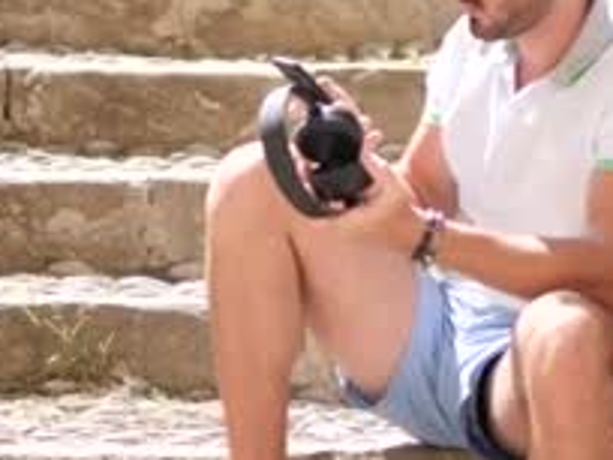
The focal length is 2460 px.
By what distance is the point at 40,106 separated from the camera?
470 cm

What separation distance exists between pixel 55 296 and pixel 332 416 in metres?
0.56

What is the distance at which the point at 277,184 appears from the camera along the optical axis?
123 inches

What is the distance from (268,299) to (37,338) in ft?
2.66

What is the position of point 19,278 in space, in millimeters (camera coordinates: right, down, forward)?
(-501, 84, 4294)

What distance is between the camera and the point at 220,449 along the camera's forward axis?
369 centimetres

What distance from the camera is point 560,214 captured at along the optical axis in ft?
10.6

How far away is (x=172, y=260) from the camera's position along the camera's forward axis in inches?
171

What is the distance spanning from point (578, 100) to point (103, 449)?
0.95 metres

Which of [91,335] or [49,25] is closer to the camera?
[91,335]

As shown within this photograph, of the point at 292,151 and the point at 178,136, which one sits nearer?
the point at 292,151

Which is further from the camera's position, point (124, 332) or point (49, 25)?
point (49, 25)

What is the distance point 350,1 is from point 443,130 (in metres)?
1.58

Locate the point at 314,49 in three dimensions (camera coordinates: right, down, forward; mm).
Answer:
(15, -365, 4961)

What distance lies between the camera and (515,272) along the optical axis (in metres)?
3.10

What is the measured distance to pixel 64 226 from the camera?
4.35m

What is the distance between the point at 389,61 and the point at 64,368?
1142mm

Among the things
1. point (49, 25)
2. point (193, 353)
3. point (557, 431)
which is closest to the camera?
point (557, 431)

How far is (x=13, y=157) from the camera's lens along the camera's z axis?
461 centimetres

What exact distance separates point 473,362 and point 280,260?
0.29 m

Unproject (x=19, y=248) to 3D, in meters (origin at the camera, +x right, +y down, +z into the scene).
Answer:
(-0.51, 0.03, 4.34)

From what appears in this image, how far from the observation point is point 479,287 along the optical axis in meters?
3.39

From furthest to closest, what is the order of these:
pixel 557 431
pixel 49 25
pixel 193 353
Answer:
pixel 49 25 → pixel 193 353 → pixel 557 431
